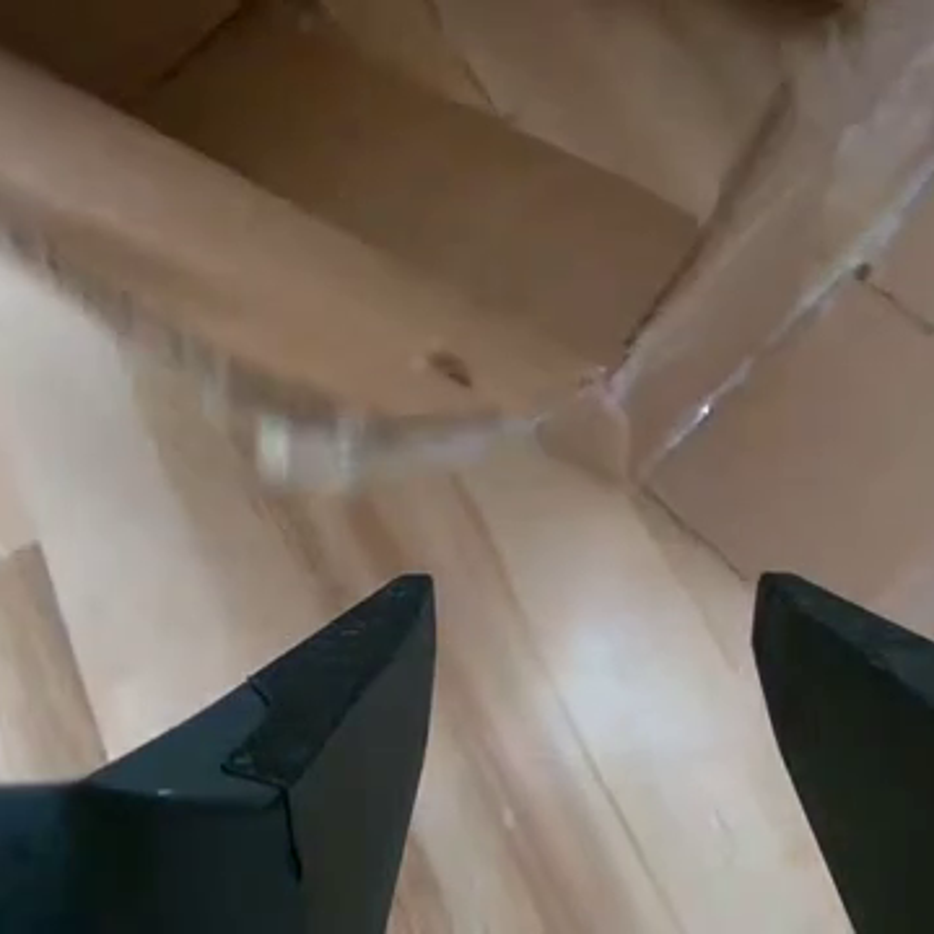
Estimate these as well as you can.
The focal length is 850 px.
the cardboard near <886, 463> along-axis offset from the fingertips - 16.5 cm
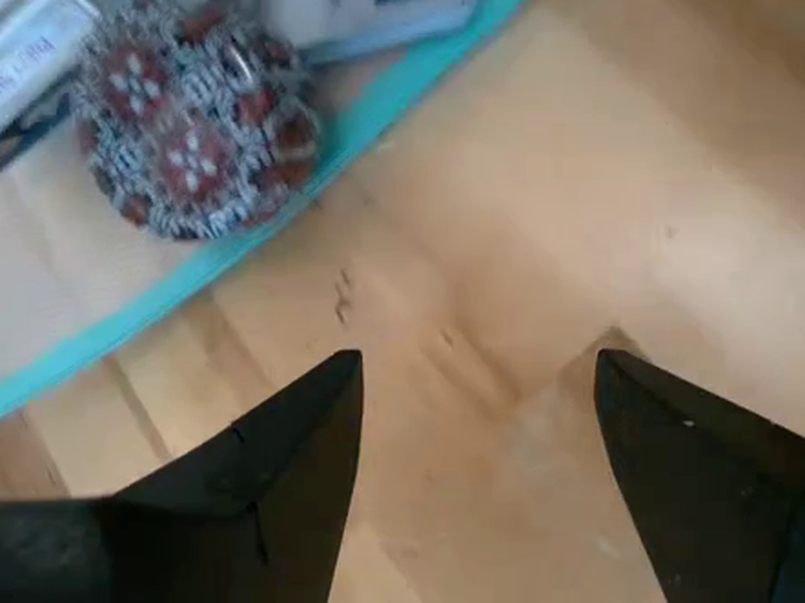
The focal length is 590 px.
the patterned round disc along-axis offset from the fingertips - 5.7 cm
